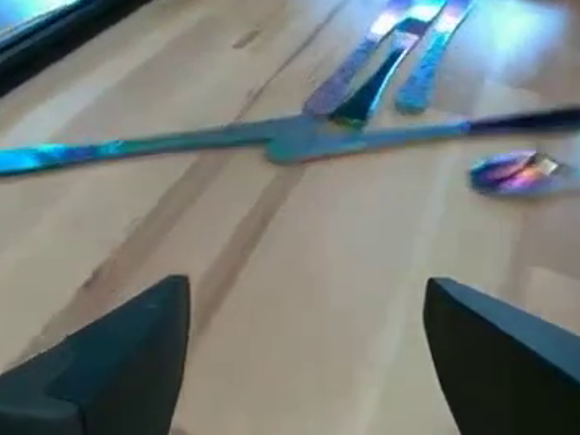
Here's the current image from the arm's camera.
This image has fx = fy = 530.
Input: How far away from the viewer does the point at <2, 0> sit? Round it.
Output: Roughly 209 centimeters.
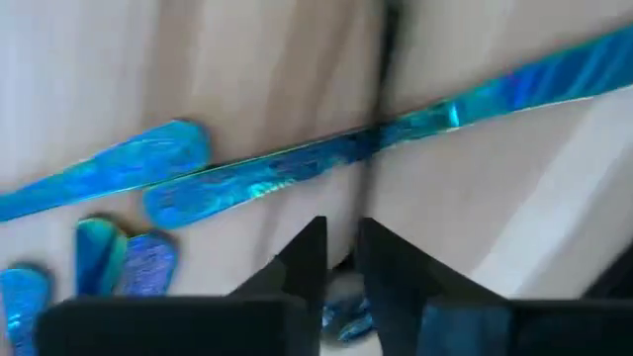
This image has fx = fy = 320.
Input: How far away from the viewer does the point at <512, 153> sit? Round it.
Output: Roughly 11 centimeters.
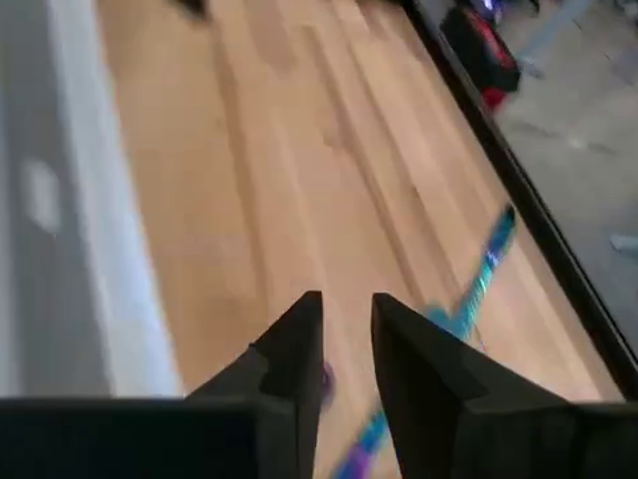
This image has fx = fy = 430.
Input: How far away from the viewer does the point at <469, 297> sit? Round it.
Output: Roughly 35 centimeters.
